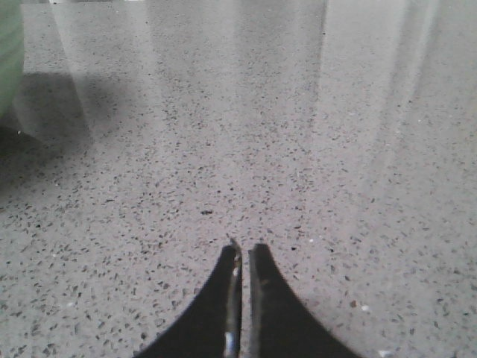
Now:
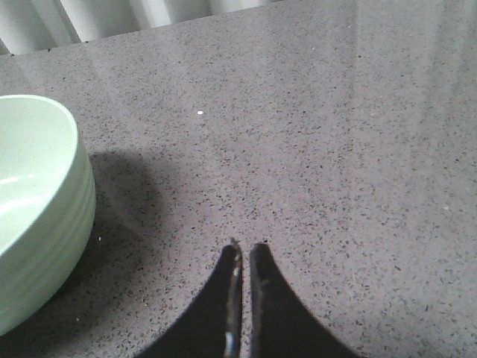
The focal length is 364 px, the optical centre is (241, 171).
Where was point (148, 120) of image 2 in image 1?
[103, 55]
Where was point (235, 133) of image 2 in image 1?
[193, 71]
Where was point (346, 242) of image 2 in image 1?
[294, 149]
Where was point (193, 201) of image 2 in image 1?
[135, 112]
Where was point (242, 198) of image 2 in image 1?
[189, 113]
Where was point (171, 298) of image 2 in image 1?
[88, 181]
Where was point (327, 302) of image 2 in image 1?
[266, 191]
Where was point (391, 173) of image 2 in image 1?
[346, 106]
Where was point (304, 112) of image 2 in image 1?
[266, 62]
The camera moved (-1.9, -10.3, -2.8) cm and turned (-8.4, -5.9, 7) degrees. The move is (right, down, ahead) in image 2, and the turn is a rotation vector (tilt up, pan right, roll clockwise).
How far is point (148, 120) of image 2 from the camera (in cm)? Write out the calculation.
In image 1: (103, 55)
Lens distortion: small
Corrected for the turn = (103, 55) rotated by (8.4, 5.9, -7) degrees = (122, 15)
Disparity in y = 15 − 120 = -105 px
Pixels from centre = 15 − 171 = -156 px
Depth = (focal length × move down − pixels from centre × move ahead) ÷ disparity = (364 × (-10.3) − (-156) × (-2.8)) ÷ (-105) = (-3749.2 − 436.8) ÷ (-105) = -4186 ÷ (-105) = 39.9 cm
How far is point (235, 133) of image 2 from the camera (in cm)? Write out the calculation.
In image 1: (193, 71)
Lens distortion: small
Corrected for the turn = (193, 71) rotated by (8.4, 5.9, -7) degrees = (214, 17)
Disparity in y = 17 − 133 = -116 px
Pixels from centre = 17 − 171 = -154 px
Depth = (focal length × move down − pixels from centre × move ahead) ÷ disparity = (364 × (-10.3) − (-154) × (-2.8)) ÷ (-116) = (-3749.2 − 431.2) ÷ (-116) = -4180.4 ÷ (-116) = 36.0 cm
